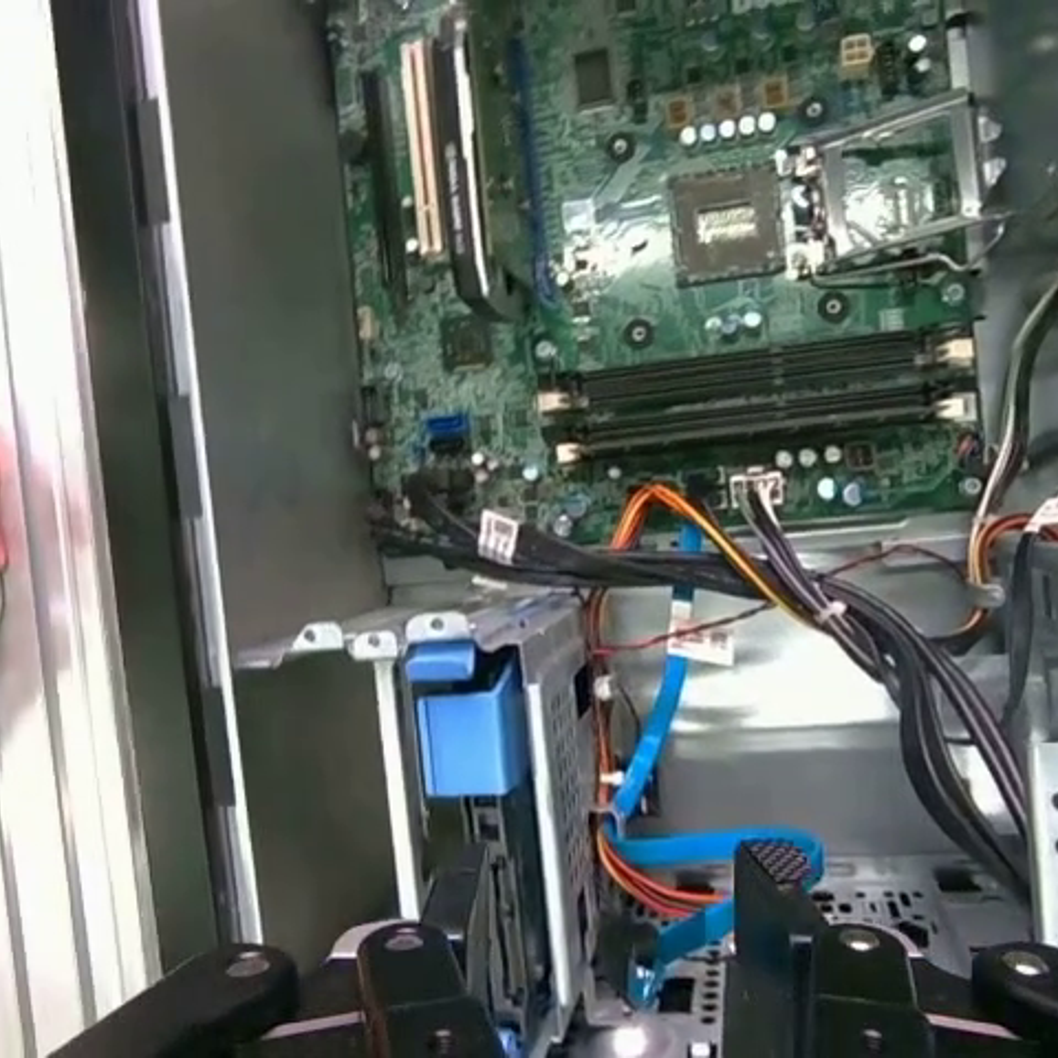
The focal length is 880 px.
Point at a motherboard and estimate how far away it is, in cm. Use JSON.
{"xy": [664, 236], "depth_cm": 34.8}
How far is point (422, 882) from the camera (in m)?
0.23
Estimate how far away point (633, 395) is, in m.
0.35
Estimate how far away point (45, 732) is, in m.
0.45
